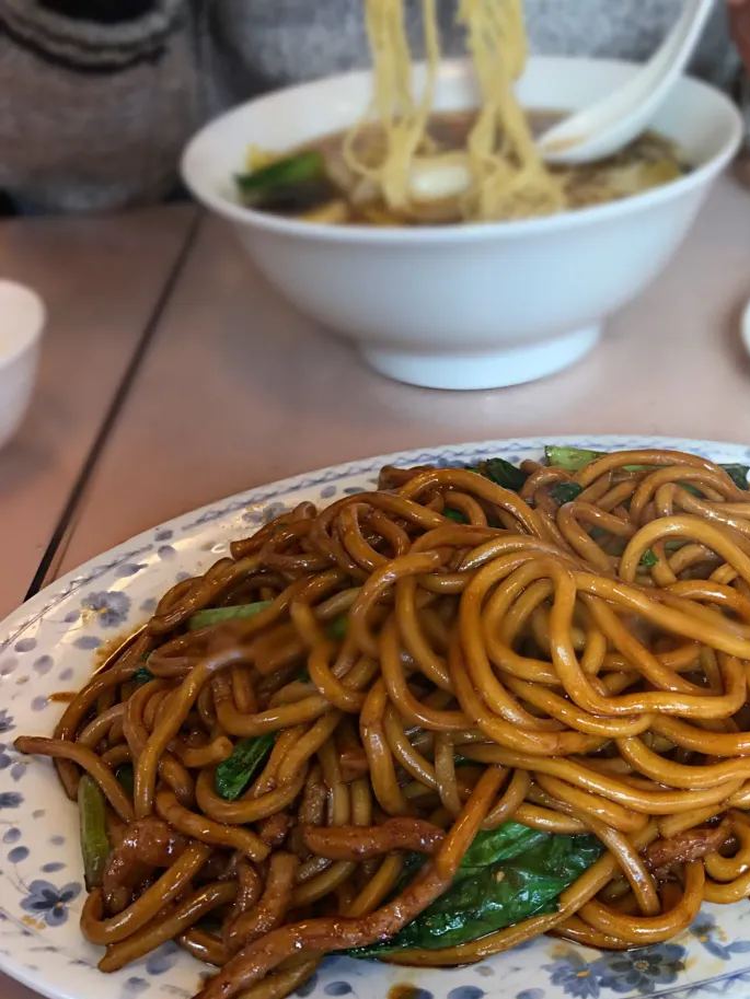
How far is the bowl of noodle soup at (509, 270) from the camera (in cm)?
45.5
